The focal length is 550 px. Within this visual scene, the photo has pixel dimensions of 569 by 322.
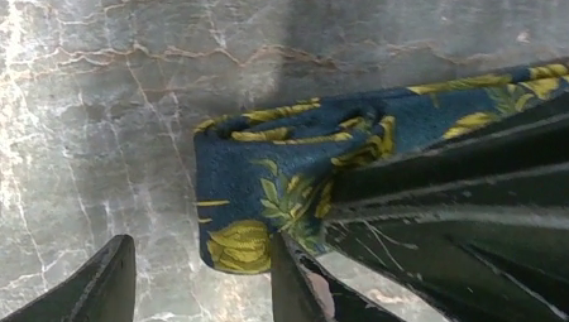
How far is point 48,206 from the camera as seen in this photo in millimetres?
165

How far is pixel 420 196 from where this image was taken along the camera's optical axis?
13.0 centimetres

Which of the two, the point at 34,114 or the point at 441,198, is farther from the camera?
the point at 34,114

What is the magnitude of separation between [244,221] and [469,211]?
0.188ft

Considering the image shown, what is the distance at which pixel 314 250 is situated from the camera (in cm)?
15.7

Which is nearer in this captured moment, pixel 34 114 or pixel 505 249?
pixel 505 249

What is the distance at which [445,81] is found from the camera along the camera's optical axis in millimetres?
195

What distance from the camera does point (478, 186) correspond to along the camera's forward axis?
0.397 feet

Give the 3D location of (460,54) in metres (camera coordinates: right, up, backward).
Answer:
(0.058, 0.035, -0.194)

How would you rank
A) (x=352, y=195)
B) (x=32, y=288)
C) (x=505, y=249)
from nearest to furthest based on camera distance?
(x=505, y=249) → (x=352, y=195) → (x=32, y=288)

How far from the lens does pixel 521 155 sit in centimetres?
12.8

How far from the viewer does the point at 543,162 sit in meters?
0.13

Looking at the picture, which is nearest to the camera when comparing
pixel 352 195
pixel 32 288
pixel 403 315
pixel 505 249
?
pixel 505 249

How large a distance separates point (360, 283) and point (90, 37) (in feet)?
0.42

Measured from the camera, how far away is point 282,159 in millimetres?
144

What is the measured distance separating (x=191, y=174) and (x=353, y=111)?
5.5 cm

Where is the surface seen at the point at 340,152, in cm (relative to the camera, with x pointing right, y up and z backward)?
(1.4, 0.2, -14.9)

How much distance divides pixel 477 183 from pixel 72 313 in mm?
86

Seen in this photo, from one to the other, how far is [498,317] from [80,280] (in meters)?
0.10

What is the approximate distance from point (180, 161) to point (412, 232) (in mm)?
78

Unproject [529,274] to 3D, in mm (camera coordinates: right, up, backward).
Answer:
(52, -25, -125)

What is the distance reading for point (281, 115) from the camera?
16.8 cm
